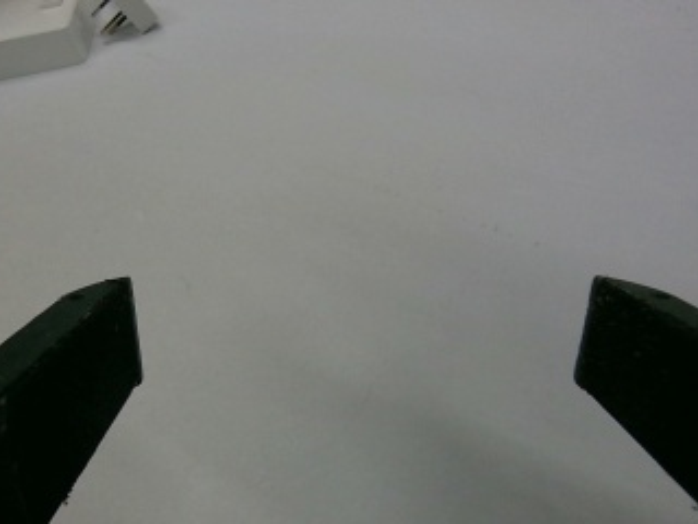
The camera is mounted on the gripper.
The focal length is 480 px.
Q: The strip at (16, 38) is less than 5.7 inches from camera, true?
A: no
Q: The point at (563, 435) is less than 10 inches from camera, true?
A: yes
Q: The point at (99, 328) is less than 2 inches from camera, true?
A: no
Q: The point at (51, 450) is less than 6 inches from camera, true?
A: yes
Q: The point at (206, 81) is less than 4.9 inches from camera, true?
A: no
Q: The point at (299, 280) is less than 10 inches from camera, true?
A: yes
